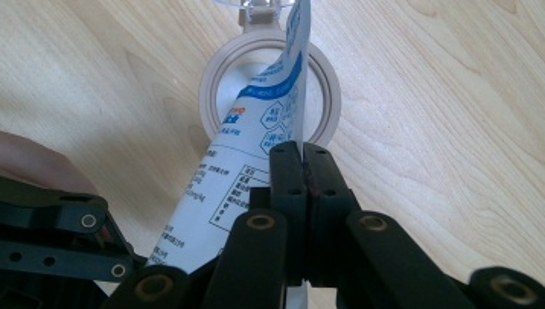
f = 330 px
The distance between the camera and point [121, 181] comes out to 26.1 cm.
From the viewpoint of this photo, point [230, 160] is 12.5 cm away.
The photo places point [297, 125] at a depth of 12.2 cm.
